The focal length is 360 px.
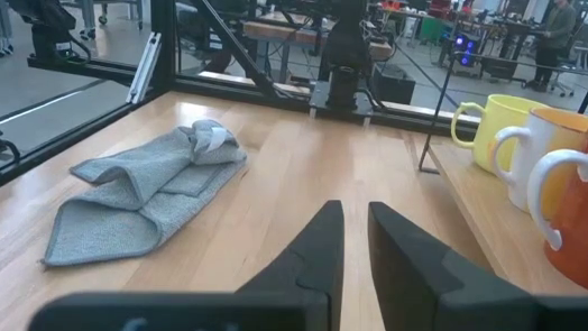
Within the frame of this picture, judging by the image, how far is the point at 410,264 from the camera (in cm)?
6.8

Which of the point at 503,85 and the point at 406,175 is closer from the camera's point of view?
the point at 406,175

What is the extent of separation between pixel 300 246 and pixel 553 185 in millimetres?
329

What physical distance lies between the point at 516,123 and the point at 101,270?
45.3 centimetres

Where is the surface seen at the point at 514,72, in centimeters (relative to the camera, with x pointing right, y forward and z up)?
(211.5, 335.4, 89.3)

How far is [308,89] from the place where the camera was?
0.794m

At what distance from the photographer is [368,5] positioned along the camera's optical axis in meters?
0.633

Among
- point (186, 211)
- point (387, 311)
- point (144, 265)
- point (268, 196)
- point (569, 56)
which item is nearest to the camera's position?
point (387, 311)

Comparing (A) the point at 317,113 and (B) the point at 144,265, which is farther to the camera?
(A) the point at 317,113

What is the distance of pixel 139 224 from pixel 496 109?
0.429 metres

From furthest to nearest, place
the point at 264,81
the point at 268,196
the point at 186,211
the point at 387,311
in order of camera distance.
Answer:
the point at 264,81, the point at 268,196, the point at 186,211, the point at 387,311

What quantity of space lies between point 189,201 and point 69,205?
0.109 meters

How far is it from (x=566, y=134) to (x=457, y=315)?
358 millimetres

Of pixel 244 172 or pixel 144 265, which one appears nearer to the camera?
pixel 144 265

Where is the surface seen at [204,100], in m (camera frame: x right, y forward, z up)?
(-0.172, 0.718, 0.127)

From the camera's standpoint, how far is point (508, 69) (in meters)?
3.369

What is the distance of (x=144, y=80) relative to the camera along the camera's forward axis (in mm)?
634

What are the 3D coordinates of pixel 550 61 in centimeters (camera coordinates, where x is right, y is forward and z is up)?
(238.4, 322.6, 97.0)

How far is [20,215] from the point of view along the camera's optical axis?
0.353 metres

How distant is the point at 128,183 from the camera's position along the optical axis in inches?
14.84

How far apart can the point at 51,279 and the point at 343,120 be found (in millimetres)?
547

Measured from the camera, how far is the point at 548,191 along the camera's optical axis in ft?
1.030

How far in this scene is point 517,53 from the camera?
3.304m
